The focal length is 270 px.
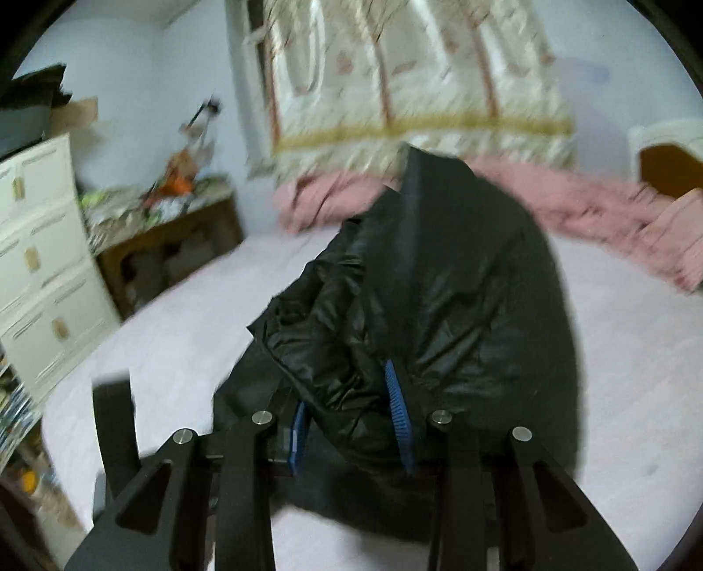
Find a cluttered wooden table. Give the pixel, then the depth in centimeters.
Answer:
[167,237], 111.3 centimeters

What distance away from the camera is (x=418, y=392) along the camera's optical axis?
0.308 ft

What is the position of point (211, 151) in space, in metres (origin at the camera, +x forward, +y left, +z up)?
(1.414, 0.906, 0.945)

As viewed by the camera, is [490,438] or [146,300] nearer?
[490,438]

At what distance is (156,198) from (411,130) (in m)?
1.359

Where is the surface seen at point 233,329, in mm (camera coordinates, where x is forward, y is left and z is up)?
(474, 220, -62)

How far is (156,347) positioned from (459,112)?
1.299 meters

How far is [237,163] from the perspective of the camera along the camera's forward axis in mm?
1421

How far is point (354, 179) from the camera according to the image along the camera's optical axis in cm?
105.4

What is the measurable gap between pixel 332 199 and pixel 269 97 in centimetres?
72.7

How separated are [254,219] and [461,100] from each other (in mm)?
1340

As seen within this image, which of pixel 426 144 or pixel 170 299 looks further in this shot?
pixel 426 144

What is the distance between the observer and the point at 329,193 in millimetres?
1008

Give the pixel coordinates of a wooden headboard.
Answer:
(668, 163)

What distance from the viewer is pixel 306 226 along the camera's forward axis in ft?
3.396

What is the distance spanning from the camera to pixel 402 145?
1070 mm

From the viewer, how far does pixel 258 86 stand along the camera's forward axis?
1.277 meters

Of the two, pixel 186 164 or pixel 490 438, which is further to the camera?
pixel 186 164

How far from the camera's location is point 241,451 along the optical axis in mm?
62
